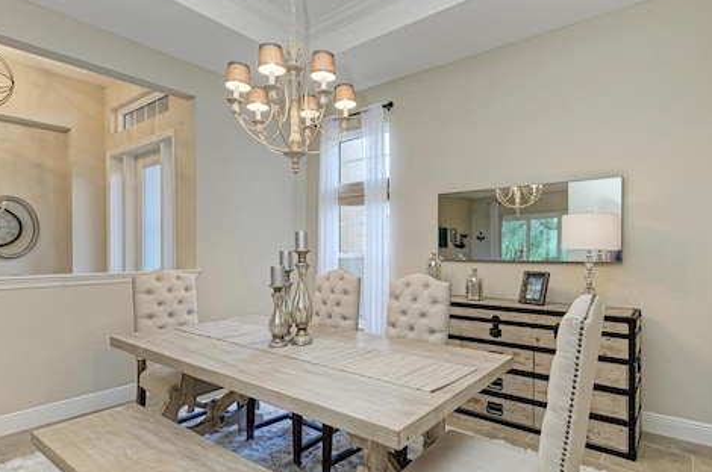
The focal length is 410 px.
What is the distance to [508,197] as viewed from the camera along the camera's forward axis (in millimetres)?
3247

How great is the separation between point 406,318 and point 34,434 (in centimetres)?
190

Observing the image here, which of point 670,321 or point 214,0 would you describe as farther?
point 214,0

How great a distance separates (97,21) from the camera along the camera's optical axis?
3237 millimetres

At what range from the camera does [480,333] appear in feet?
9.62

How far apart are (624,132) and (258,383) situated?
9.31 feet

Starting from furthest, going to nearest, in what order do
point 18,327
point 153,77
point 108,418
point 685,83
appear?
point 153,77 > point 18,327 > point 685,83 > point 108,418

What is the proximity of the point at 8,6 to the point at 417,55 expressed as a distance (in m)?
2.93

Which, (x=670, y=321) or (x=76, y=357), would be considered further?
(x=76, y=357)

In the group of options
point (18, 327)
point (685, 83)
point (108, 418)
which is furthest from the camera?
point (18, 327)

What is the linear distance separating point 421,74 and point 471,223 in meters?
1.52

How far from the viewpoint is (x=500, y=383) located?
278 cm

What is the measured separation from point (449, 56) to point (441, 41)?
27 cm

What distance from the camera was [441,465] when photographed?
1.45 metres

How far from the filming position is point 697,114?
8.07 ft

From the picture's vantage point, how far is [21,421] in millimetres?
2936

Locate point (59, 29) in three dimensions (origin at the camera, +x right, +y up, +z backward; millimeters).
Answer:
(-2128, 1491, -3133)

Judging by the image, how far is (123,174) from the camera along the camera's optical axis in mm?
5268

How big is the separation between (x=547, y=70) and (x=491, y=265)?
159cm

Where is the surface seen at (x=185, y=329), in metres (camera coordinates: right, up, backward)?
(-1.10, -0.61, -2.70)

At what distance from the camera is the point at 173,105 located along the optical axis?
13.9 feet

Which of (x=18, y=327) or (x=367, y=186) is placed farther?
(x=367, y=186)

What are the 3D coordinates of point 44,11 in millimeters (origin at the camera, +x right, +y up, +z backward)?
(-2182, 1582, -3067)
